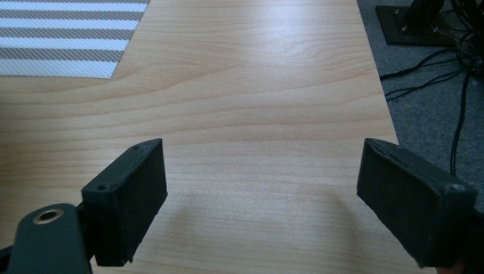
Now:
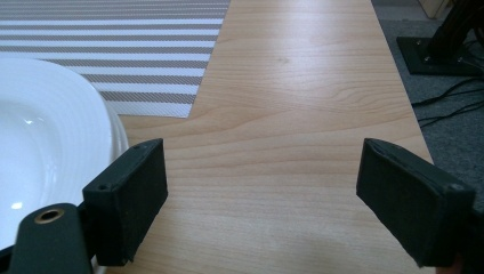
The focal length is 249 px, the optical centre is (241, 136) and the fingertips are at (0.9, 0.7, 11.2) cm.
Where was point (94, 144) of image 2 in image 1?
out of view
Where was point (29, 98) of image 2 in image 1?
out of view
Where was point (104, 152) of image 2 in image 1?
out of view
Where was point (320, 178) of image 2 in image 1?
[261, 146]
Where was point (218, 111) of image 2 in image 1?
[149, 69]
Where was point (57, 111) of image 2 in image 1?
out of view
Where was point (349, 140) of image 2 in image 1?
[301, 101]
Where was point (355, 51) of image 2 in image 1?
[317, 1]
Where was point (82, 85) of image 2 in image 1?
out of view
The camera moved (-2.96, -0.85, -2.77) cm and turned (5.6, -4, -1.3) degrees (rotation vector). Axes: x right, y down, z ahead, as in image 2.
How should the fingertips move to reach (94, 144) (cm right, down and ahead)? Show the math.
In image 1: out of view, so can't triangulate
Depth ≈ 12.1 cm
Right of the camera = (x − centre x) × depth ÷ focal length = (94 − 241) × 12.1 ÷ 249 = -7.1 cm
Down from the camera = (y − centre y) × depth ÷ focal length = (144 − 136) × 12.1 ÷ 249 = 0.4 cm
Offset = (right, down, depth) − fingertips = (-7.1, 0.4, 12.1) − (0.9, 0.7, 11.2) = (-8.0, -0.3, 0.9) cm
If I closed now, would that point be between the fingertips? no
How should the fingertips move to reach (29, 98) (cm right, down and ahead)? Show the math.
In image 1: out of view, so can't triangulate
Depth ≈ 14.3 cm
Right of the camera = (x − centre x) × depth ÷ focal length = (29 − 241) × 14.3 ÷ 249 = -12.2 cm
Down from the camera = (y − centre y) × depth ÷ focal length = (98 − 136) × 14.3 ÷ 249 = -2.2 cm
Offset = (right, down, depth) − fingertips = (-12.2, -2.2, 14.3) − (0.9, 0.7, 11.2) = (-13.1, -2.9, 3.1) cm
If I closed now, would that point be between the fingertips? no
